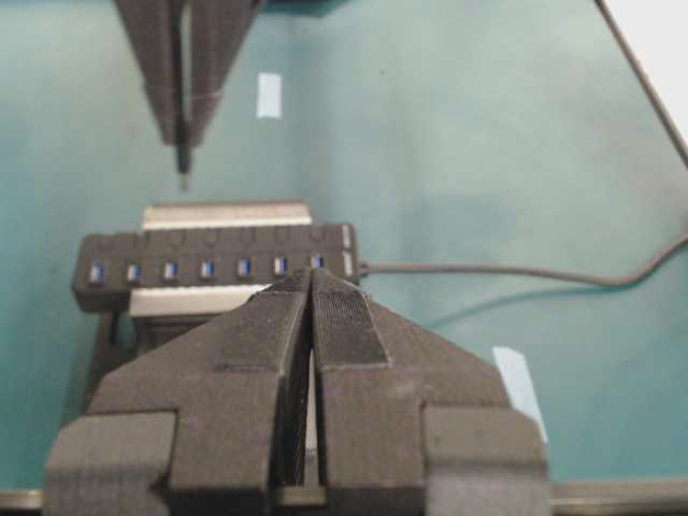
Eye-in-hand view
[request] How far is the spot at x=37, y=483 from me, looking through this camera?
[reply] 0.363 m
[request] How far is the spot at x=68, y=420 from me, looking through this camera?
[reply] 0.386 m
[request] How far is the spot at x=639, y=296 from me, looking through this camera?
[reply] 0.448 m
